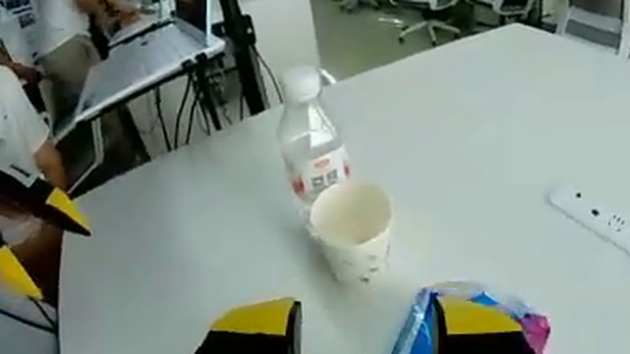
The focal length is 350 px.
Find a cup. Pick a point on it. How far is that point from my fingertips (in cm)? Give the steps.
Where the fingertips would meet: pixel (384, 289), depth ≈ 12.8 cm
Cup: pixel (351, 214), depth ≈ 30.1 cm
Forward = object depth - fingertip depth = 30.1 - 12.8 = 17.3 cm
Right of the fingertips ≈ -1.5 cm
Down from the fingertips ≈ 0.4 cm
Straight-line distance = √(forward² + right² + down²) = √(17.3² + (-1.5)² + 0.4²) = 17.4 cm
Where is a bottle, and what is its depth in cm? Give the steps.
Location: (311, 143)
Edge pixels: (286, 72), (324, 187)
Apparent span = √((324 - 286)² + (187 - 72)²) = 121 px
Physical span ≈ 10.2 cm
Distance = focal length × physical span / apparent span = 350 × 10.2 / 121 = 29.5 cm
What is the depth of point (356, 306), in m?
0.282
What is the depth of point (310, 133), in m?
0.281
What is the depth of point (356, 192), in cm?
30.1
